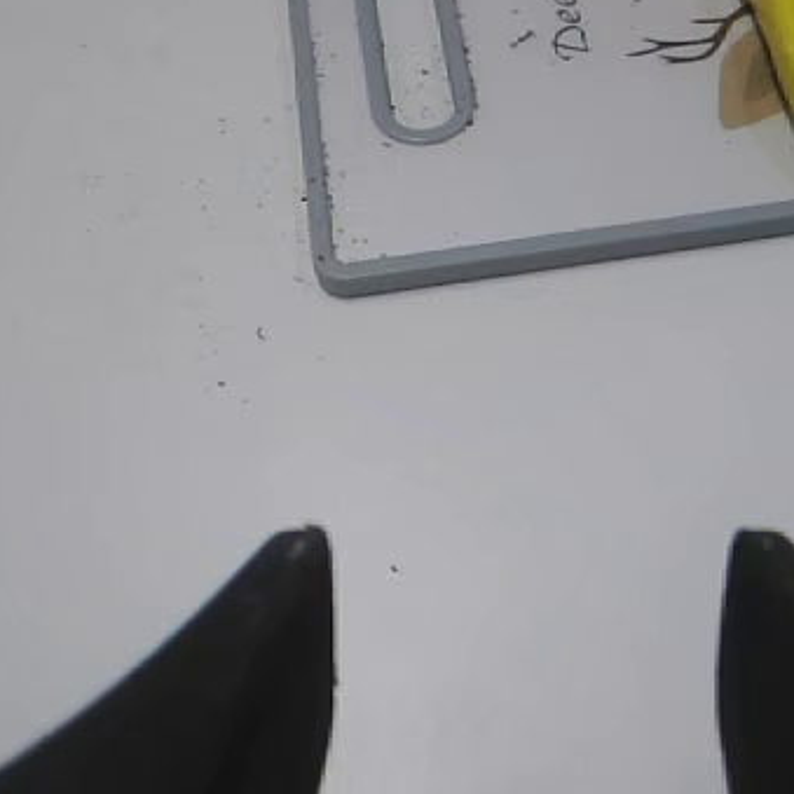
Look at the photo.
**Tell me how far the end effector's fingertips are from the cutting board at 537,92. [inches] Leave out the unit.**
13.7

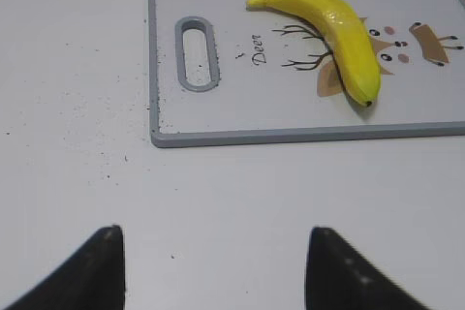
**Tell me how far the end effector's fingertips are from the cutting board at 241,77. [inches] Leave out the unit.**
14.0

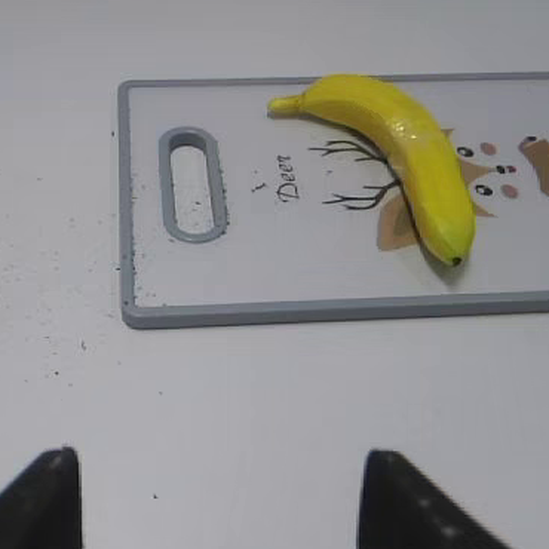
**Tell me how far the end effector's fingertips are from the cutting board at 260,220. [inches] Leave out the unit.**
13.9

